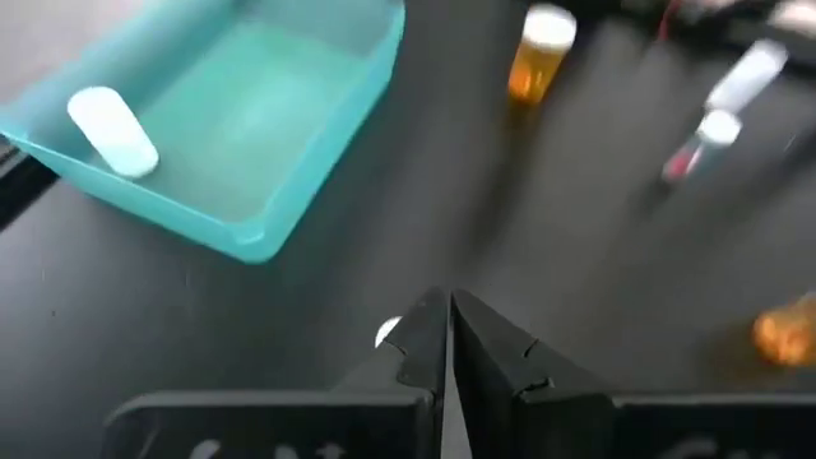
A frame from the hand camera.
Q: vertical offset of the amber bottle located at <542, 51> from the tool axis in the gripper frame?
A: Up by 82 millimetres
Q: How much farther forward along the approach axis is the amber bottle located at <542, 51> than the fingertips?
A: ~296 millimetres
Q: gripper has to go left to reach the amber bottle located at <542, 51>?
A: No
